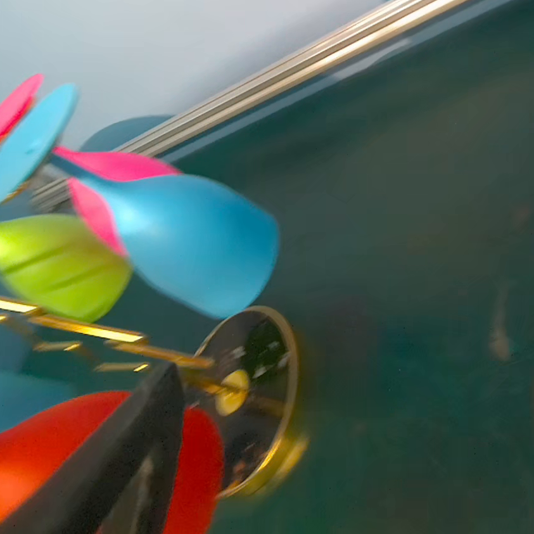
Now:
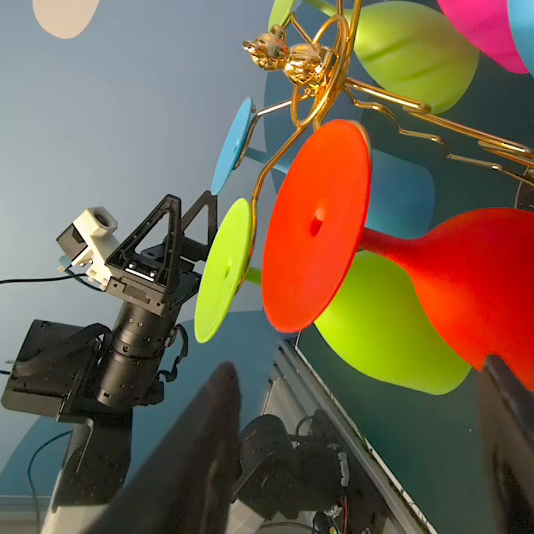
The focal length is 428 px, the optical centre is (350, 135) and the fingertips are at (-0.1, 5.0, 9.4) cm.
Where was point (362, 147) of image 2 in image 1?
out of view
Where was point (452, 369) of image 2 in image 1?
out of view
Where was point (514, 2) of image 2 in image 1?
[116, 217]
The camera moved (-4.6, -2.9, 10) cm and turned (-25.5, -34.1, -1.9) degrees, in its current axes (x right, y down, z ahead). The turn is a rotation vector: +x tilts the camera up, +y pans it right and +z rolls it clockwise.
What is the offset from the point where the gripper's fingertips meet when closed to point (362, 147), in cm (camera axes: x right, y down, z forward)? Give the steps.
Same point in image 1: out of view, so can't triangulate
Estimated depth ≈ 15.1 cm
Right of the camera = (x - centre x) * depth / focal length = (362 - 350) * 15.1 / 428 = 0.4 cm
Down from the camera = (y - centre y) * depth / focal length = (147 - 135) * 15.1 / 428 = 0.4 cm
Offset = (right, down, depth) - fingertips = (0.4, 0.4, 15.1) - (-0.1, 5.0, 9.4) = (0.5, -4.6, 5.7) cm
Between the fingers? no
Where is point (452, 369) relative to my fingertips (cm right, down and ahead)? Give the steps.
Same point in image 1: out of view, so can't triangulate
Estimated depth ≈ 27.0 cm
Right of the camera ≈ 6.5 cm
Down from the camera ≈ 13.9 cm
Offset = (right, down, depth) - fingertips = (6.5, 13.9, 27.0) - (-0.1, 5.0, 9.4) = (6.6, 8.9, 17.6) cm
Between the fingers? no
